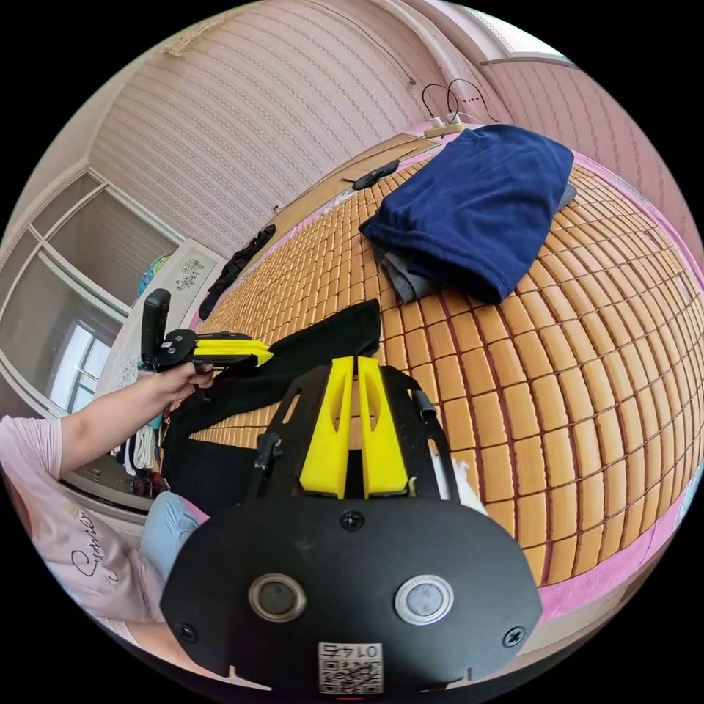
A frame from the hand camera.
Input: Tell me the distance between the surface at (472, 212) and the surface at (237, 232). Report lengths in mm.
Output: 1844 mm.
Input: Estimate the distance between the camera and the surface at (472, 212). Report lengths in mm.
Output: 154 mm.
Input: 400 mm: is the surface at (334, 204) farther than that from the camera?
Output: Yes.
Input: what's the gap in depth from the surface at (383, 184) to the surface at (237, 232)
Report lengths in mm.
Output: 956 mm.
